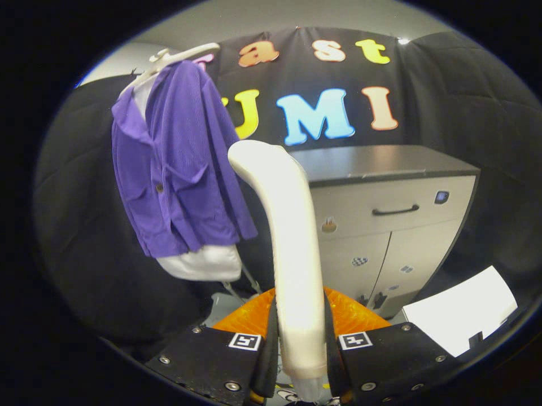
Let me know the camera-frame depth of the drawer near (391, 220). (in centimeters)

35.2 centimeters

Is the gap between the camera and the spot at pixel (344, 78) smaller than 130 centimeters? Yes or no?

yes

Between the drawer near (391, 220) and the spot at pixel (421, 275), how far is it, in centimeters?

40.5 centimeters

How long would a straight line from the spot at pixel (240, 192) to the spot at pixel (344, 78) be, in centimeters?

85.3 centimeters

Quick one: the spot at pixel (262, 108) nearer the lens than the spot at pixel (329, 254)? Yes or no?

no

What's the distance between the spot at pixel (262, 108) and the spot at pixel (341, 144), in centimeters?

43.8 centimeters

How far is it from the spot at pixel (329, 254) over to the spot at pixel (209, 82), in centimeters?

57.9 centimeters

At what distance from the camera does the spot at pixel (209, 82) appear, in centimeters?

33.6 centimeters

